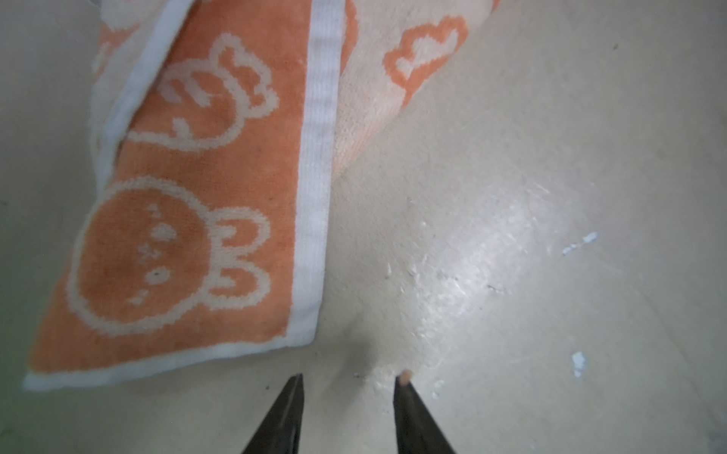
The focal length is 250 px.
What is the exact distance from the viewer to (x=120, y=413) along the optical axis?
12.6 centimetres

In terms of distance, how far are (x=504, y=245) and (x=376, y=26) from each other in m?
0.102

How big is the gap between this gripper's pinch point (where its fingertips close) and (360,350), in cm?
2.4

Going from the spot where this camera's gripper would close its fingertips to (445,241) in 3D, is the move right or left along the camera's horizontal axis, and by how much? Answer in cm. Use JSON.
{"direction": "right", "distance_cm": 4.3}

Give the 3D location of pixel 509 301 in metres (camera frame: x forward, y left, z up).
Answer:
(0.111, -0.070, -0.034)

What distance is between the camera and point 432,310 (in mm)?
113

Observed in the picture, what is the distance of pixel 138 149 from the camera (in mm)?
93

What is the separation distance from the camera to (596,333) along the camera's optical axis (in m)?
0.110

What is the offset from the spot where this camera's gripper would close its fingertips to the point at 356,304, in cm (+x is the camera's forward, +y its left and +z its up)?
(2.1, -0.4, 1.5)

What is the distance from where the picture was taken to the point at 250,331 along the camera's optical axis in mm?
105

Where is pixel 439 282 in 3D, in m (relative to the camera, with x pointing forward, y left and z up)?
(0.112, -0.040, -0.026)

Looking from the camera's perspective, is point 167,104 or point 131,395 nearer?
point 167,104

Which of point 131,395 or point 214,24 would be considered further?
point 131,395

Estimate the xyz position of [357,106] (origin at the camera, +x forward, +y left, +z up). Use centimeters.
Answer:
(10.9, -0.3, 4.5)

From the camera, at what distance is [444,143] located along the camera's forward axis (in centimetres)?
10.8

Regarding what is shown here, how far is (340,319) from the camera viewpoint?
116 millimetres

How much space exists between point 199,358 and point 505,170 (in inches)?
5.64

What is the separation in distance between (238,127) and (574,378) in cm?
17.5

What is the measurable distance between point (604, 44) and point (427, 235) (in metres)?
0.099

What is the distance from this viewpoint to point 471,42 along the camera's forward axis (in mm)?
104

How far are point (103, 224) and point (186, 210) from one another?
25mm

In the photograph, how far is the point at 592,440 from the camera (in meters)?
0.113

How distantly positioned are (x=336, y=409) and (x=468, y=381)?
62 millimetres

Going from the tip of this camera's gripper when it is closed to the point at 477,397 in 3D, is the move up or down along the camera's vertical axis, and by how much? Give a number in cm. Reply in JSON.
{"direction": "down", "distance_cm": 2.4}
